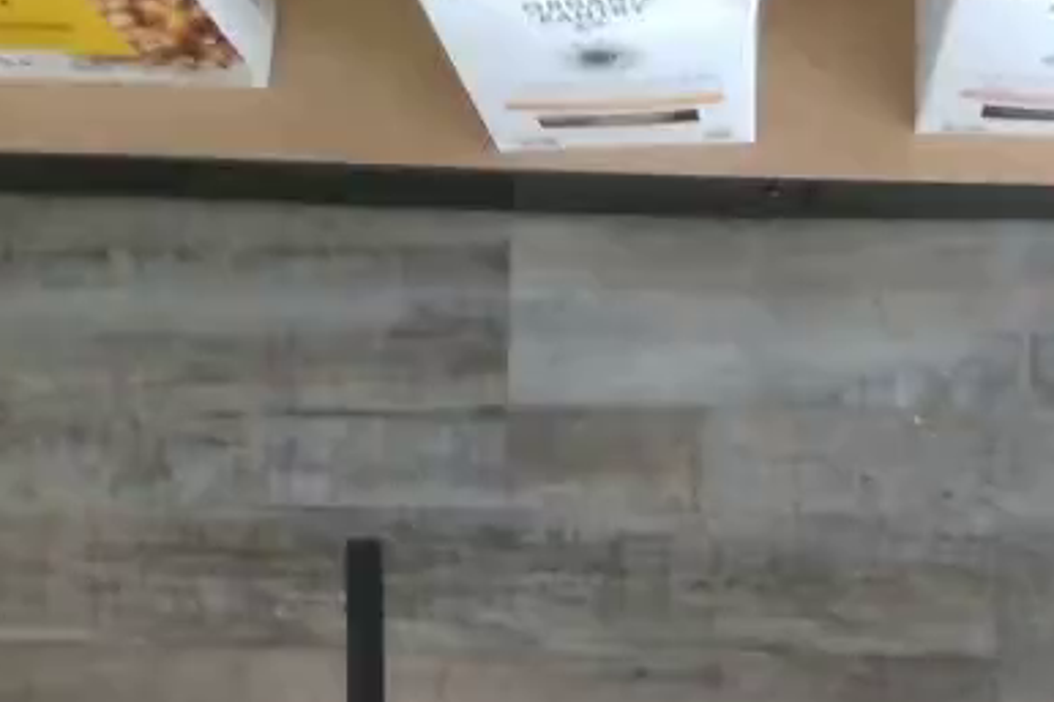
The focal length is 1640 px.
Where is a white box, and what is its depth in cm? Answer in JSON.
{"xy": [591, 23], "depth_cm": 61.4}
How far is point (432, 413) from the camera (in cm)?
83.2
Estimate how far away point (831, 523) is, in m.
0.823
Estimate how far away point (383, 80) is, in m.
0.765
